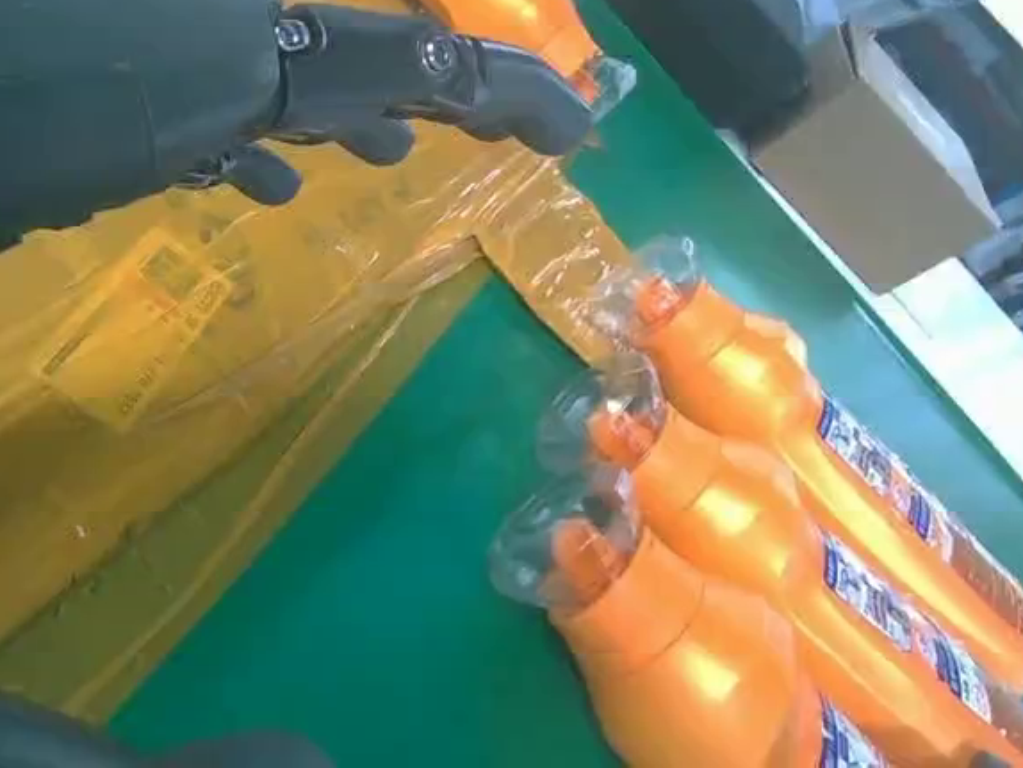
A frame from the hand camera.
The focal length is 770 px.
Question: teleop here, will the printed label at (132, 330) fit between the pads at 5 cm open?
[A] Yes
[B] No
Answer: A

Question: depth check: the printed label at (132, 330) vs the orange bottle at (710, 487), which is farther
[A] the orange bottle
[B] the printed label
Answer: A

